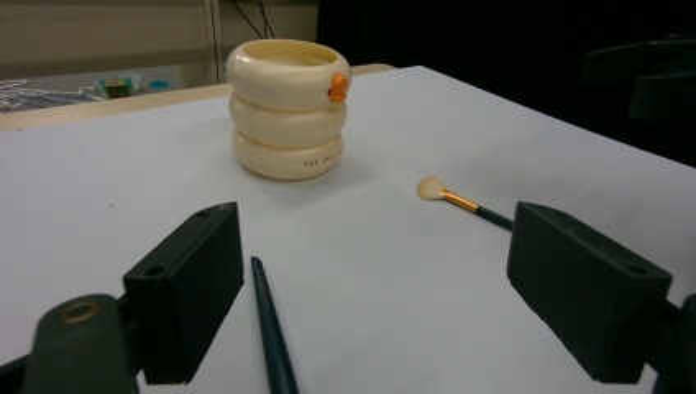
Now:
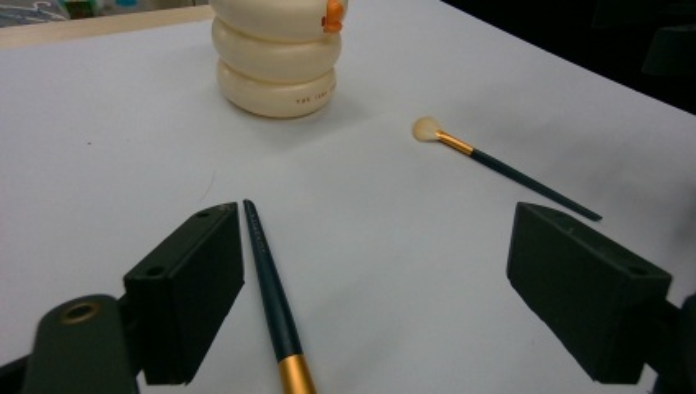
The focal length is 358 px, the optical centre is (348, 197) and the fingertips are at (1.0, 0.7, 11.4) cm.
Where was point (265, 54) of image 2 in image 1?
[276, 123]
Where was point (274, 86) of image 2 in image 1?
[285, 150]
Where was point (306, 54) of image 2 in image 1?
[313, 122]
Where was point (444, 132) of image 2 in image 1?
[448, 190]
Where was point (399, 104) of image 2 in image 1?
[404, 166]
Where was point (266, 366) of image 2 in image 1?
out of view
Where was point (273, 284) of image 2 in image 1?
[276, 340]
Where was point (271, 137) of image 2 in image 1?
[281, 197]
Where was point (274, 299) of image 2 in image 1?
[277, 355]
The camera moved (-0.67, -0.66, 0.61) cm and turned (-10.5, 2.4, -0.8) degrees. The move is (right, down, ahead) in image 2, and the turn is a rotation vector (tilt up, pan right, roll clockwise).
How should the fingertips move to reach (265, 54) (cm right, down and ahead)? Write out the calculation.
Same point in image 1: (276, 123)
Lens distortion: small
With the camera's turn undone = (276, 123) rotated by (10.5, -2.4, 0.8) degrees = (257, 49)
Shift in x = 257 - 265 = -8 px, too small to triangulate
Estimated depth: about 25.4 cm
Right of the camera = (x - centre x) * depth / focal length = (265 - 348) * 25.4 / 358 = -5.9 cm
Down from the camera = (y - centre y) * depth / focal length = (54 - 197) * 25.4 / 358 = -10.1 cm
From the fingertips = (right, down, depth) - fingertips = (-5.9, -10.1, 25.4) - (1.0, 0.7, 11.4) = (-6.9, -10.8, 14.0) cm
Is that point where the fingertips would close? no
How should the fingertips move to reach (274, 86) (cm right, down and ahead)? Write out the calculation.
Same point in image 1: (285, 150)
Lens distortion: small
With the camera's turn undone = (285, 150) rotated by (10.5, -2.4, 0.8) degrees = (267, 79)
Shift in x = 267 - 274 = -7 px, too small to triangulate
Estimated depth: about 27.4 cm
Right of the camera = (x - centre x) * depth / focal length = (274 - 348) * 27.4 / 358 = -5.7 cm
Down from the camera = (y - centre y) * depth / focal length = (86 - 197) * 27.4 / 358 = -8.5 cm
From the fingertips = (right, down, depth) - fingertips = (-5.7, -8.5, 27.4) - (1.0, 0.7, 11.4) = (-6.7, -9.2, 16.0) cm
Is that point where the fingertips would close? no
